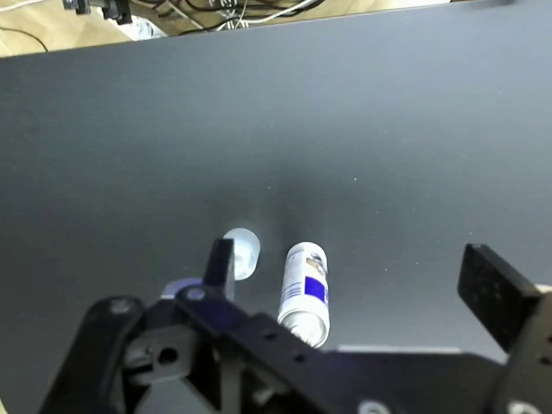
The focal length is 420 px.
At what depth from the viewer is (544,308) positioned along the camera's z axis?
0.365 feet

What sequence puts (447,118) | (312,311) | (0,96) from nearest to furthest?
(312,311), (447,118), (0,96)

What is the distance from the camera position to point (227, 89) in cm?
55.9

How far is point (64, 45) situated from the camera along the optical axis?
1560 mm

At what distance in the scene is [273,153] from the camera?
0.586 meters

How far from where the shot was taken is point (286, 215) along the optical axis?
0.620 m

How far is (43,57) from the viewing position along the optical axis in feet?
1.854

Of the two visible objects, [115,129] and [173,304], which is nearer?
[173,304]

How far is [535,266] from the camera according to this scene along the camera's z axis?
0.619 metres

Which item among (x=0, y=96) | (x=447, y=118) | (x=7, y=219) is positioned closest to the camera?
(x=447, y=118)

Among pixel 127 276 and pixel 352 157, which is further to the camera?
pixel 127 276

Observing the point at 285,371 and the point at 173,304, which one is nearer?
the point at 285,371

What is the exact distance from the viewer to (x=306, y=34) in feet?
1.728

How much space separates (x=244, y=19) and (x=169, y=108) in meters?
0.960

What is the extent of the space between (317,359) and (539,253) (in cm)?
64.5

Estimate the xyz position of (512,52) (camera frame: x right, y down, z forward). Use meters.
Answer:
(0.286, -0.187, 0.516)

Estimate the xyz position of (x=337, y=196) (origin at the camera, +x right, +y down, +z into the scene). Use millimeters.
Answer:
(88, -15, 602)

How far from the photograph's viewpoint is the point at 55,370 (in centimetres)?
77.3

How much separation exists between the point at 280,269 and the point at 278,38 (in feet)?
1.089

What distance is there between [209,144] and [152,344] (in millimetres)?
499

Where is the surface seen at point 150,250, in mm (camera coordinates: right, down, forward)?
(-197, 69, 660)

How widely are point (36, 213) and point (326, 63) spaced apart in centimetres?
49.0

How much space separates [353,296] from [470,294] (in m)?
0.525
